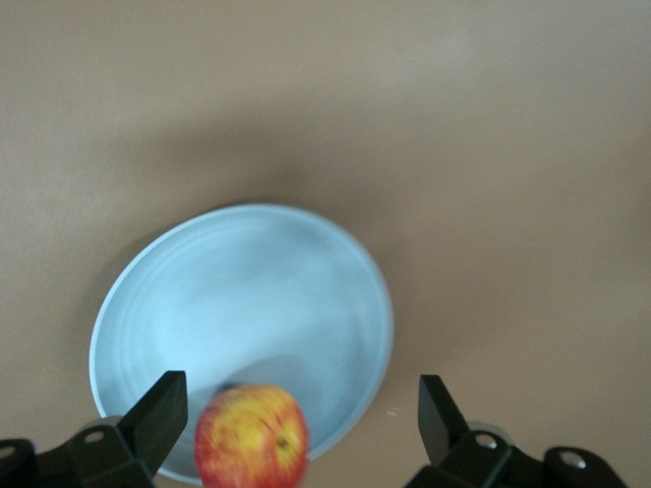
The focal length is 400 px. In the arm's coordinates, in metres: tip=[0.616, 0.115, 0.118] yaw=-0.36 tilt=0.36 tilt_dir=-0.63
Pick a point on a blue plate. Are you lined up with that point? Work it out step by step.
Blue plate: pixel (244, 295)
Where the gripper would land: (255, 308)
Error right in the picture ~ -0.006 m
Error up in the picture ~ 0.011 m
Picture right, in the arm's axes = (cos(yaw), sin(yaw)) = (cos(-0.36), sin(-0.36)) = (0.936, -0.352)
Picture up, in the arm's axes = (-sin(yaw), cos(yaw)) = (0.352, 0.936)
Move = error right * picture right + error up * picture up = -0.006 * (0.936, -0.352) + 0.011 * (0.352, 0.936) = (-0.002, 0.012) m
New position = tip + move = (0.616, 0.115) + (-0.002, 0.012) = (0.614, 0.127) m
Distance to move = sqrt((-0.002)**2 + 0.012**2) = 0.012 m
Lined up (within 0.02 m)? 0.012 < 0.02, so yes
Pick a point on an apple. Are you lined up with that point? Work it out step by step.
Apple: pixel (252, 439)
Where the gripper would land: (255, 308)
Error right in the picture ~ -0.013 m
Error up in the picture ~ -0.068 m
Picture right, in the arm's axes = (cos(yaw), sin(yaw)) = (cos(-0.36), sin(-0.36)) = (0.936, -0.352)
Picture up, in the arm's axes = (-sin(yaw), cos(yaw)) = (0.352, 0.936)
Move = error right * picture right + error up * picture up = -0.013 * (0.936, -0.352) + (-0.068) * (0.352, 0.936) = (-0.036, -0.059) m
New position = tip + move = (0.616, 0.115) + (-0.036, -0.059) = (0.580, 0.056) m
Distance to move = sqrt((-0.036)**2 + (-0.059)**2) = 0.069 m
Lined up (within 0.02 m)? 0.069 >= 0.02, so no
